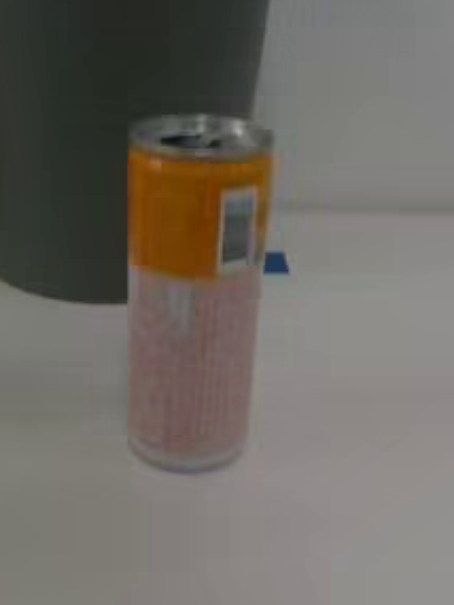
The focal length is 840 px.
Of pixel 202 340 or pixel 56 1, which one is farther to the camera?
pixel 56 1

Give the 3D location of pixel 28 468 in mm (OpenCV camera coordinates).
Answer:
(-83, 69, 339)

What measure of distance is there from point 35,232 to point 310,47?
253 millimetres

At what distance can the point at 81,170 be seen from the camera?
1.480 feet

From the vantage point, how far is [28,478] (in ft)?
1.091

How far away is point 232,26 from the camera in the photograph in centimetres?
44.7

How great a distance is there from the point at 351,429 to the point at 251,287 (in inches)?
4.05

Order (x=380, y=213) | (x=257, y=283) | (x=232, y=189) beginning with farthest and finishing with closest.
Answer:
(x=380, y=213) > (x=257, y=283) > (x=232, y=189)

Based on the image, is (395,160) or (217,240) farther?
(395,160)

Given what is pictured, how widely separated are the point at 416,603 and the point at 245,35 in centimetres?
30.3

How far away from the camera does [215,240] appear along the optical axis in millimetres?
298

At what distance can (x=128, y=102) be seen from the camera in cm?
43.7

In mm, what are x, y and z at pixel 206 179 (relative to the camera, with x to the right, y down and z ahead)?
(-7, -40, 289)

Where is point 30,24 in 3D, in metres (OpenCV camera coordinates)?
(-0.095, -0.131, 0.417)

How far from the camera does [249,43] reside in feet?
1.529

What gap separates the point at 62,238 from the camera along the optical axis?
1.545 ft

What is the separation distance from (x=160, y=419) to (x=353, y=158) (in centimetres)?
37.3

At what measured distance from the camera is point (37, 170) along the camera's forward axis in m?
0.455

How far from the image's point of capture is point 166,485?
335 mm

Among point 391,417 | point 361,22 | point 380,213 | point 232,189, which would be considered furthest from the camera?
point 380,213

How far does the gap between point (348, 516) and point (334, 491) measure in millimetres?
16

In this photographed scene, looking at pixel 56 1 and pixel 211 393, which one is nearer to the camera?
pixel 211 393

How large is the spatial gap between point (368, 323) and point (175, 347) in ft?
0.653
